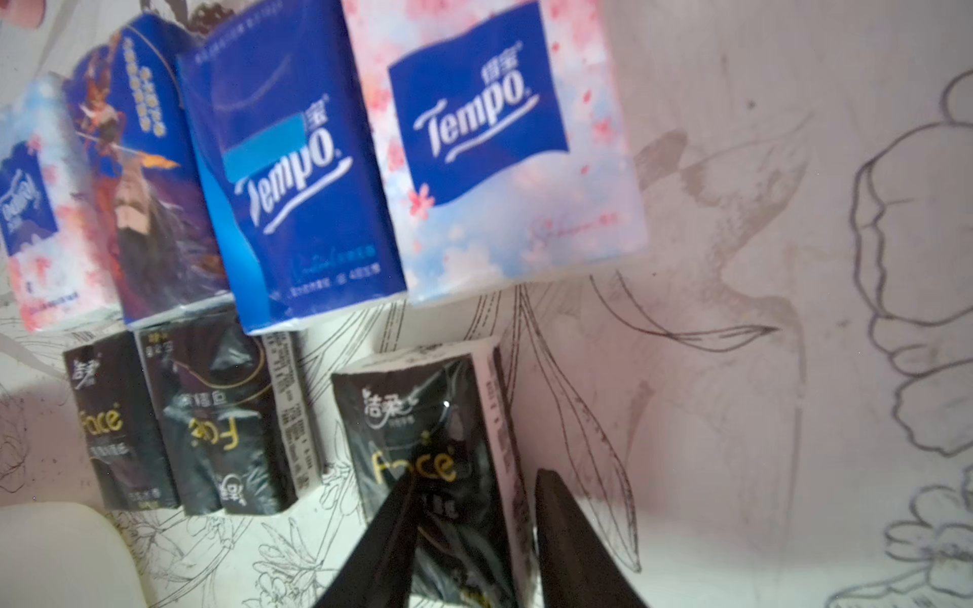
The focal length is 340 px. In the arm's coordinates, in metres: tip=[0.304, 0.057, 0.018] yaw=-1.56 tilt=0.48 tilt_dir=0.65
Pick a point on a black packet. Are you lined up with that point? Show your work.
Black packet: pixel (421, 420)
Spot straight below the gripper: (480, 492)
Error right in the image ≈ -0.012 m
Error up in the image ≈ 0.022 m
Image right, in the arm's axes = (cos(yaw), sin(yaw)) = (cos(-1.56), sin(-1.56)) = (0.011, -1.000)
Image up, in the arm's axes = (-sin(yaw), cos(yaw)) = (1.000, 0.011)
Move = error right × image right + error up × image up = -0.012 × (0.011, -1.000) + 0.022 × (1.000, 0.011) = (0.022, 0.012) m
Target = tip + move = (0.304, 0.057) + (0.022, 0.012) = (0.326, 0.069) m
Distance to move = √(0.022² + 0.012²) = 0.025 m
Lined up (within 0.02 m)? 0.025 ≥ 0.02, so no
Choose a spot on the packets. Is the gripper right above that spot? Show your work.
Packets: pixel (296, 175)
Spot straight below the gripper: (480, 492)
Error right in the image ≈ -0.040 m
Error up in the image ≈ 0.078 m
Image right, in the arm's axes = (cos(yaw), sin(yaw)) = (cos(-1.56), sin(-1.56)) = (0.011, -1.000)
Image up, in the arm's axes = (-sin(yaw), cos(yaw)) = (1.000, 0.011)
Move = error right × image right + error up × image up = -0.040 × (0.011, -1.000) + 0.078 × (1.000, 0.011) = (0.078, 0.041) m
Target = tip + move = (0.304, 0.057) + (0.078, 0.041) = (0.382, 0.098) m
Distance to move = √(0.078² + 0.041²) = 0.088 m
Lined up (within 0.02 m)? 0.088 ≥ 0.02, so no
